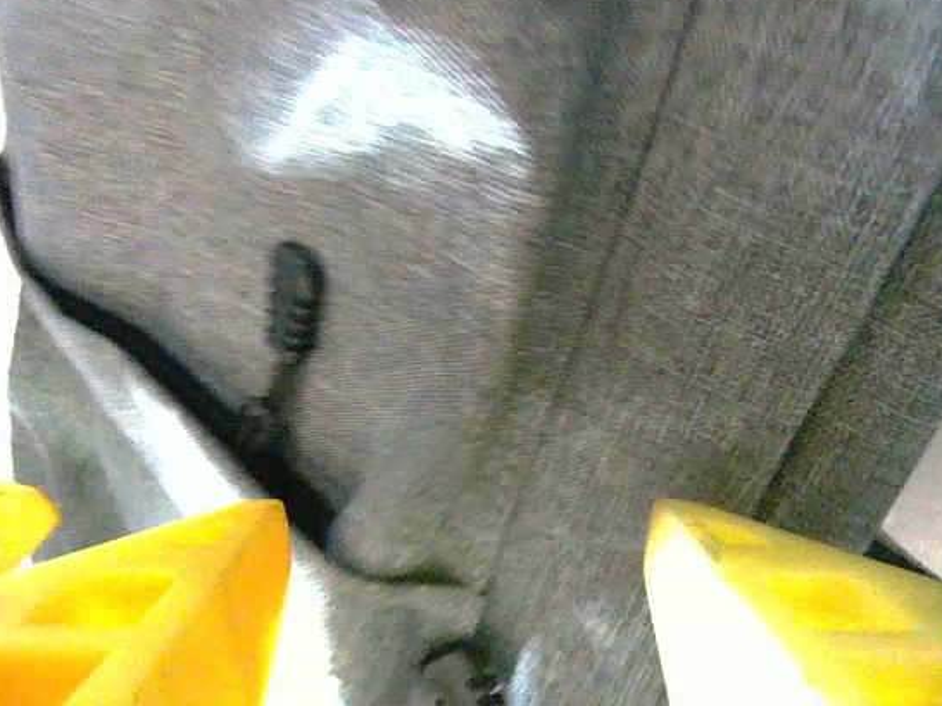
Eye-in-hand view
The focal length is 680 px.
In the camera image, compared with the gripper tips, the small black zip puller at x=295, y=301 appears higher.
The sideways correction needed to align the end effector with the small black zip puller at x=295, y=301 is 3.2 cm to the left.
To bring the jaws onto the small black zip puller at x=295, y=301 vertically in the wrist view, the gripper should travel 1.4 cm up.
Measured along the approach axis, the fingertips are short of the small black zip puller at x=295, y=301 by 4.3 cm.
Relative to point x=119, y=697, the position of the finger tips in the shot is higher.
